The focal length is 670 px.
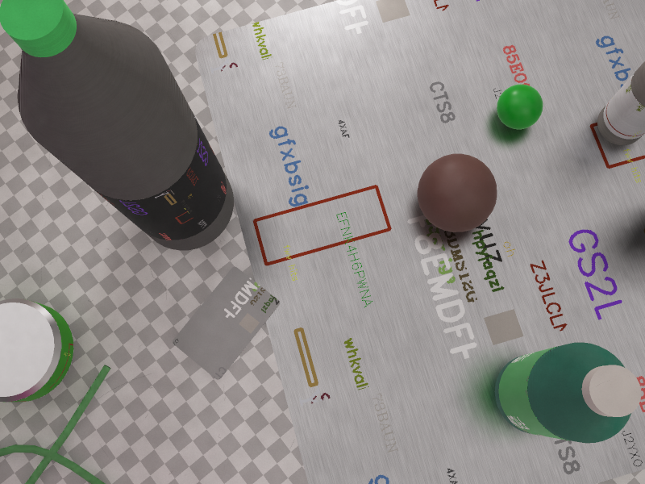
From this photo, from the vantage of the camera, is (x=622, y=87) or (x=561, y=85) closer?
(x=622, y=87)

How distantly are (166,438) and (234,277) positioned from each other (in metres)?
0.147

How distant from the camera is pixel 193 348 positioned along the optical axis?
0.581 metres

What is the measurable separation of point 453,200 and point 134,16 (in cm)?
36.6

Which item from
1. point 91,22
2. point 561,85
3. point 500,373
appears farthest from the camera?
point 561,85

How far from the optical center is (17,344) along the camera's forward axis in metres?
0.553

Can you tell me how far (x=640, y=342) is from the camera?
0.571 metres

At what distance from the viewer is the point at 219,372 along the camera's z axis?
576 millimetres

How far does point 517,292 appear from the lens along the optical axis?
0.584 meters

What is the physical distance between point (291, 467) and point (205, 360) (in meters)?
0.115

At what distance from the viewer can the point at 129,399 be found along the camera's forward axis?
57.4 cm

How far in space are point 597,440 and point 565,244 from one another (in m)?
0.204

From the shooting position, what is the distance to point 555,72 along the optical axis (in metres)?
0.631

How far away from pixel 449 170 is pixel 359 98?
0.440 ft

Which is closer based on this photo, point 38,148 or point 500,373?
point 500,373

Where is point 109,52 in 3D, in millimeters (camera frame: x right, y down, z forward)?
(-110, -98, 347)

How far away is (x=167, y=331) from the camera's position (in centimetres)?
58.7

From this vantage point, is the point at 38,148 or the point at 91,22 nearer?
the point at 91,22

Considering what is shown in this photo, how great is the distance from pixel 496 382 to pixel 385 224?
0.165m

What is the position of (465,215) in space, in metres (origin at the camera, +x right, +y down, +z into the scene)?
(0.116, -0.021, 0.545)

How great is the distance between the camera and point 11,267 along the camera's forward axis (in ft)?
1.983

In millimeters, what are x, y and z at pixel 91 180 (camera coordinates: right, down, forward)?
(-143, -38, 417)

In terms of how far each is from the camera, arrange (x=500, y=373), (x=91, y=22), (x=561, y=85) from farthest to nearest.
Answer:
(x=561, y=85), (x=500, y=373), (x=91, y=22)
